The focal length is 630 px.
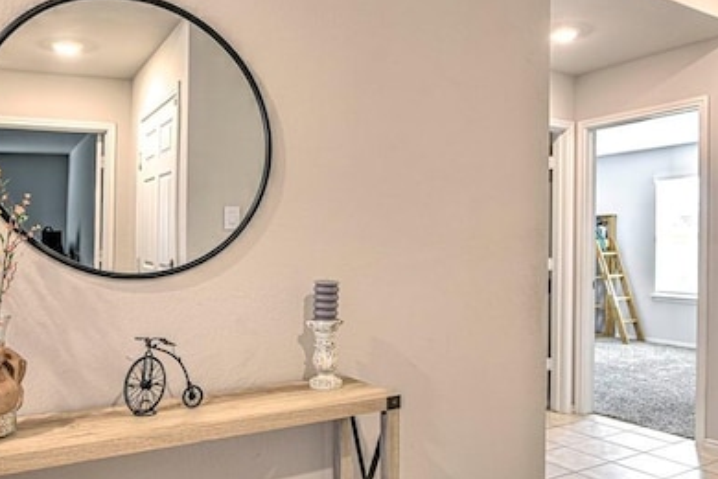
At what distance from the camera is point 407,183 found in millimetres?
2263

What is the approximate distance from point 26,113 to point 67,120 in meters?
0.10

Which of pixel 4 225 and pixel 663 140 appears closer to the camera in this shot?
pixel 4 225

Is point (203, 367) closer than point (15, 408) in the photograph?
No

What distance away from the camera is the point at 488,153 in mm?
2478

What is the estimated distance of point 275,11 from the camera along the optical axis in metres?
1.99

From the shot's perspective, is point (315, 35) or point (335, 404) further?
point (315, 35)

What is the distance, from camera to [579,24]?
3569 mm

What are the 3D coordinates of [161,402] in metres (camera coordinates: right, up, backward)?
(-0.55, -0.45, -1.72)

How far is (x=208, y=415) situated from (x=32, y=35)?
1.07 meters

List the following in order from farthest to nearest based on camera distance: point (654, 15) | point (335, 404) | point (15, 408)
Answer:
point (654, 15) → point (335, 404) → point (15, 408)

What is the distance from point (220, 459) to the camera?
1.87m

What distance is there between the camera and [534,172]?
2612 mm

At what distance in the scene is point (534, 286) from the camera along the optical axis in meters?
2.61

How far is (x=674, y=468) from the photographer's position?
133 inches

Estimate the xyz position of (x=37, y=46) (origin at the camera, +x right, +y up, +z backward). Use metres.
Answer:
(-0.83, 0.50, -1.64)

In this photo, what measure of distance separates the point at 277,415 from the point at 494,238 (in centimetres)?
122

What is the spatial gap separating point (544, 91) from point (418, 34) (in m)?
0.66

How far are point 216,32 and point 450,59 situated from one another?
35.9 inches

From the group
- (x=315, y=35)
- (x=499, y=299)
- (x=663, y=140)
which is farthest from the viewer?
(x=663, y=140)

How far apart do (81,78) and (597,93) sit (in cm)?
366

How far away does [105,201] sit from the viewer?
5.75 ft

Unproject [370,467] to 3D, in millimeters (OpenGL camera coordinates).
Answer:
(38, -734, -2012)
